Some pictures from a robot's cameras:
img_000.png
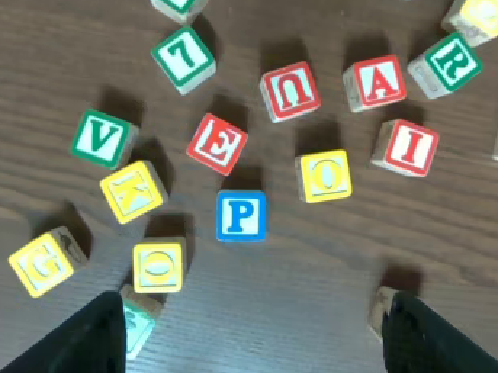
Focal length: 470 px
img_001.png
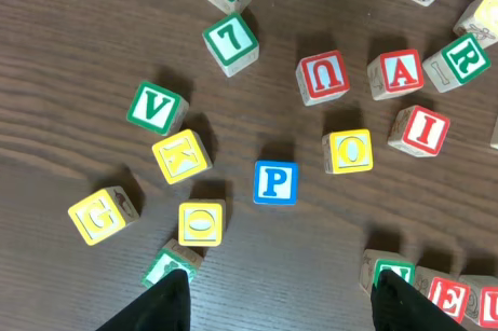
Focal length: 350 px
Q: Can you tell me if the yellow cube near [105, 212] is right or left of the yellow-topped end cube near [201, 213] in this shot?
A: left
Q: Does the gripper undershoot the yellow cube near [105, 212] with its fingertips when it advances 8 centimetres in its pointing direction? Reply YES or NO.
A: YES
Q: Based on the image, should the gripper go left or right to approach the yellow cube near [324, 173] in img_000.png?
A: right
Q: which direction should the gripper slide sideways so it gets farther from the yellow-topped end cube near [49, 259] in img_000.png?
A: right
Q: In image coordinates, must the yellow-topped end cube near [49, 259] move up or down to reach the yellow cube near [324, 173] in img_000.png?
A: up
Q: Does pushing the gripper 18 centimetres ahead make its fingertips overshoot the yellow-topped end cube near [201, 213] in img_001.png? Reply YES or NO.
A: YES
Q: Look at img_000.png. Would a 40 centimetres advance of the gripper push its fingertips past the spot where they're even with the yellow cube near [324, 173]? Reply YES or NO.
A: YES
